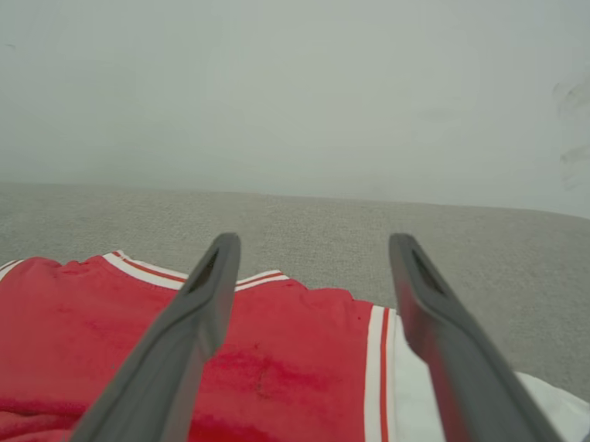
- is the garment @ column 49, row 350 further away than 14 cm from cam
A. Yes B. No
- A. Yes
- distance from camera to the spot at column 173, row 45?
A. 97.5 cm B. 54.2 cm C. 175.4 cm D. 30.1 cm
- B. 54.2 cm
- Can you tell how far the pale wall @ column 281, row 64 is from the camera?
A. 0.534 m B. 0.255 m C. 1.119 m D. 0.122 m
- A. 0.534 m
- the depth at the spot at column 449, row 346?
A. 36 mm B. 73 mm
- B. 73 mm
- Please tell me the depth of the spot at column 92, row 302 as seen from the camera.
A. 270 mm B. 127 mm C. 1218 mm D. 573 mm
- A. 270 mm
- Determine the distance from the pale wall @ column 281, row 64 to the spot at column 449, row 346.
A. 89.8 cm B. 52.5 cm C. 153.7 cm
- B. 52.5 cm
